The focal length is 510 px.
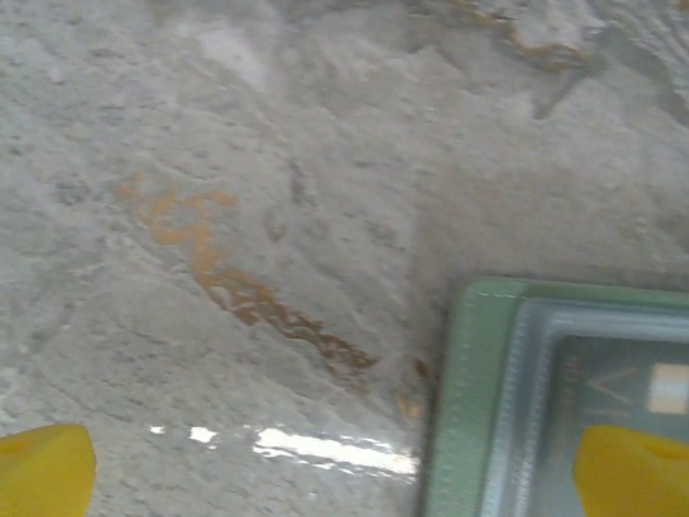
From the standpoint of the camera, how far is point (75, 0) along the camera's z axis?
107 millimetres

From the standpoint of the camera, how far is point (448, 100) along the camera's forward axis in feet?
0.364

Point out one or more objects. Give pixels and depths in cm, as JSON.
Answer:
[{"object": "marbled grey tabletop", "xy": [230, 150], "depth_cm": 11.2}]

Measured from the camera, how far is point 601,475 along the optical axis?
0.086 metres

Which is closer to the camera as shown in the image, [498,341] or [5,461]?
[5,461]

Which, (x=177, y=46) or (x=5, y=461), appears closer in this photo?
(x=5, y=461)

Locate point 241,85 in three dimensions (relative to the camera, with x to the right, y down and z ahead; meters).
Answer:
(-0.023, -0.038, 0.110)

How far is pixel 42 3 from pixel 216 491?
0.120 metres

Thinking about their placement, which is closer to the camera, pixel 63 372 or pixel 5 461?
pixel 5 461

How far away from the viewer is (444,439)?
121 millimetres

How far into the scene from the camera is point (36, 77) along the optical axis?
0.109 m

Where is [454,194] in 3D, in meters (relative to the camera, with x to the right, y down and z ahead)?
(0.025, -0.014, 0.114)

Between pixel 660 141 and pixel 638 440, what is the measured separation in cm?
6.7

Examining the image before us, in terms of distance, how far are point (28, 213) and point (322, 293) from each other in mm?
71

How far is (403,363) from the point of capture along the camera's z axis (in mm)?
119

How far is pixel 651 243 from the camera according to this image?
0.379ft

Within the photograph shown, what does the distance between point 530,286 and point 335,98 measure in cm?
6.0

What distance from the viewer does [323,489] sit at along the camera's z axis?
123 millimetres
